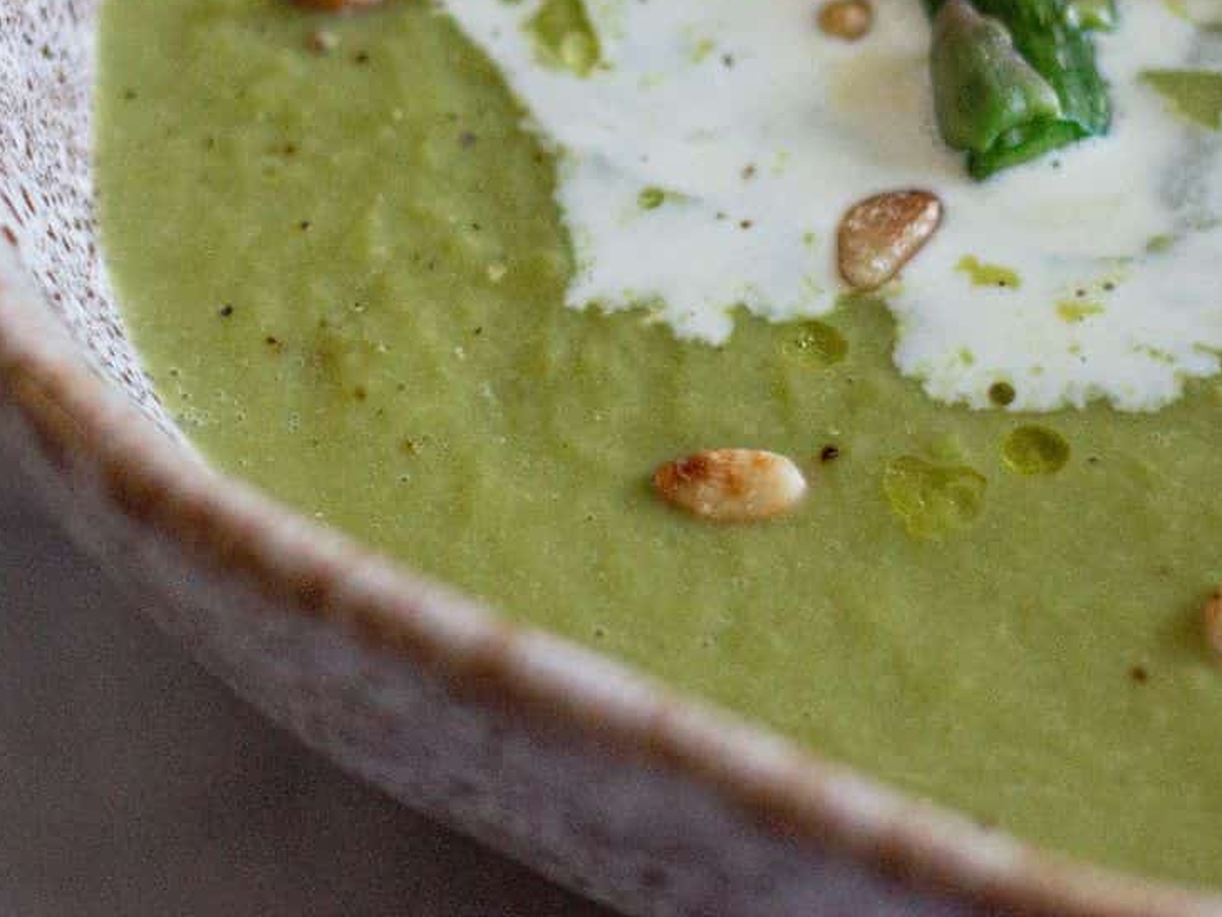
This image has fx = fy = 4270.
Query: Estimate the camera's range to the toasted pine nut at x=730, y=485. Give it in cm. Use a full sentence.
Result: Seen from the camera, the toasted pine nut at x=730, y=485 lies at a depth of 33.9 centimeters.
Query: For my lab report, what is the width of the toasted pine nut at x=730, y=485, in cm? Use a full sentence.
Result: The toasted pine nut at x=730, y=485 is approximately 0.6 centimeters in width.
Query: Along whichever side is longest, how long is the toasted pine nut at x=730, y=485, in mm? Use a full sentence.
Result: Physically, the toasted pine nut at x=730, y=485 is about 12 millimeters in length.
